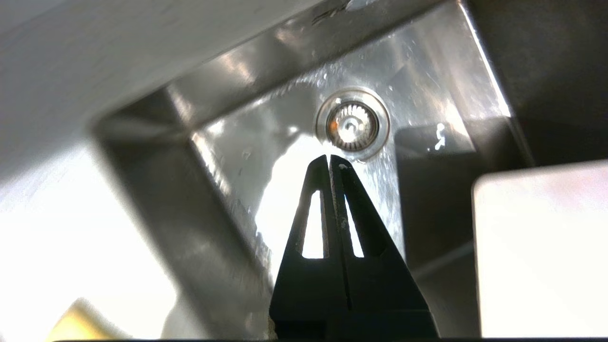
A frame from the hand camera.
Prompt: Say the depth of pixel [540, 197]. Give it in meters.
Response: 0.290

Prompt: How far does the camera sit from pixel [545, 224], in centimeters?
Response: 29.3

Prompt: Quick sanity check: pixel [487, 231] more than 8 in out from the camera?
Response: yes

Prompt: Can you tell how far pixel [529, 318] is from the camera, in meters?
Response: 0.293

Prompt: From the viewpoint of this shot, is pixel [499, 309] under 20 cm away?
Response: no

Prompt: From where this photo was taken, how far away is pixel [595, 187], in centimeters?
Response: 29.4

